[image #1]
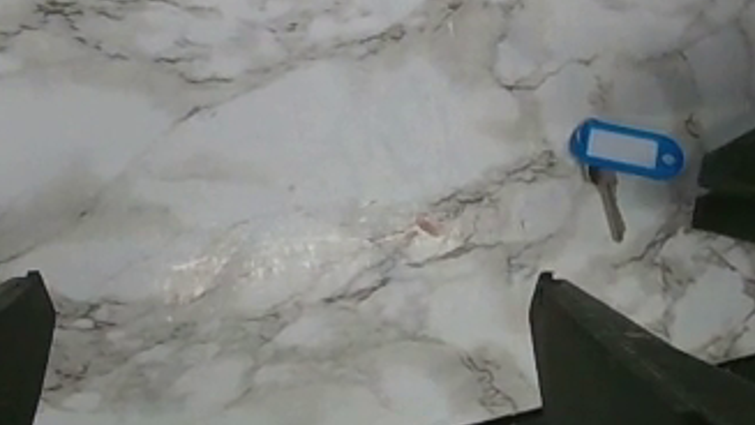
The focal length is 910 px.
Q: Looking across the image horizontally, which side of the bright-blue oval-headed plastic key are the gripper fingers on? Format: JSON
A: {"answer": "left"}
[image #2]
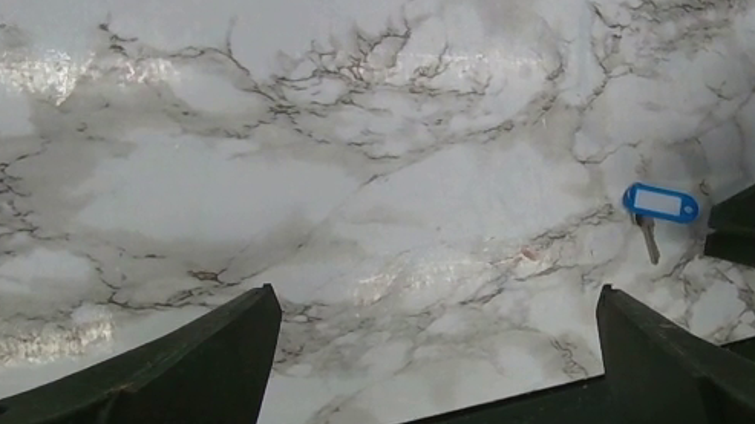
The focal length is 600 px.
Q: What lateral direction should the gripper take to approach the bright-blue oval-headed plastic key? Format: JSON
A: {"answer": "right"}
